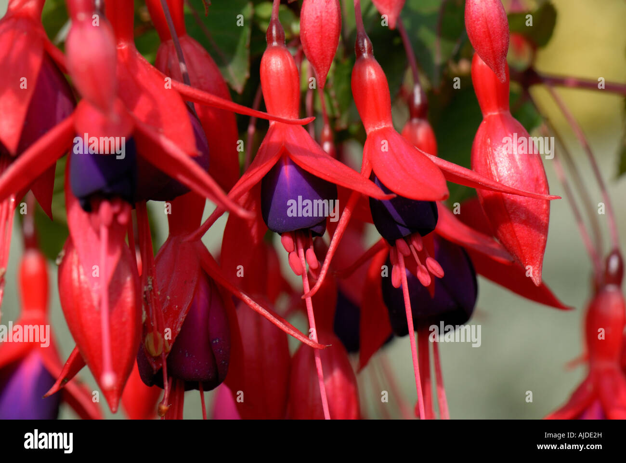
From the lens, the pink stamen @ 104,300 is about 13.6 cm away.
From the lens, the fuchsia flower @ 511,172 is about 16.0 cm away.
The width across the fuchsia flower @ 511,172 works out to 1.1 cm.
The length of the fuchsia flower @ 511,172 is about 3.9 cm.
